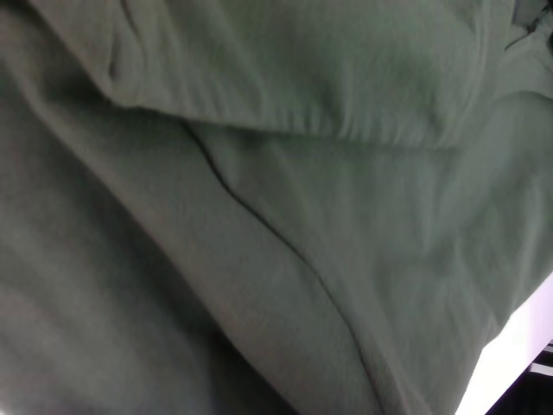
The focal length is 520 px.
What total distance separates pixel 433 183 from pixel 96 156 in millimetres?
158

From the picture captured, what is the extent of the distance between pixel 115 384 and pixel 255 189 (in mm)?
67

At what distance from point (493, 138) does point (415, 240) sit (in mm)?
87

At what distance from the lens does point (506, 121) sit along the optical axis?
0.282m

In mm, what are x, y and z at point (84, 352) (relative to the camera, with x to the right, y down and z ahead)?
(-44, 33, 124)

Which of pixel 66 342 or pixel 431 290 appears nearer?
pixel 66 342

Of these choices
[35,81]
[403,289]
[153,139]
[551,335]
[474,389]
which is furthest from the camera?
[551,335]

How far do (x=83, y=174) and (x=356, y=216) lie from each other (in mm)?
106

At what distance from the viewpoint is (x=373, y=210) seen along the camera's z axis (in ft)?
0.671

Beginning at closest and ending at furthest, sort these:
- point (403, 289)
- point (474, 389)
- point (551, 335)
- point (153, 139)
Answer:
point (153, 139), point (403, 289), point (474, 389), point (551, 335)

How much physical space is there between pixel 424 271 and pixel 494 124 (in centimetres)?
9.4

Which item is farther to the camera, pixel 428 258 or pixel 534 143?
pixel 534 143

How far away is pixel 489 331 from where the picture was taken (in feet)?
0.880

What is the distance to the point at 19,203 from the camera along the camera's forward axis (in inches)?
4.45

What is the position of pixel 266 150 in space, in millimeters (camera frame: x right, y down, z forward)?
(-1, -19, 163)

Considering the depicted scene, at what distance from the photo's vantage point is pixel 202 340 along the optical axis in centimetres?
15.0

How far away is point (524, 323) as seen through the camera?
12.81 inches

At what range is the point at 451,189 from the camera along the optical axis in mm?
246

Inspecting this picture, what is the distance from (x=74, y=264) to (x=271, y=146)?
0.231 ft

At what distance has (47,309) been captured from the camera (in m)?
0.118

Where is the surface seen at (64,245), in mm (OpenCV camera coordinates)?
(-47, 8, 120)

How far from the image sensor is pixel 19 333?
0.114 meters

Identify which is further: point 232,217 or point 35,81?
point 232,217
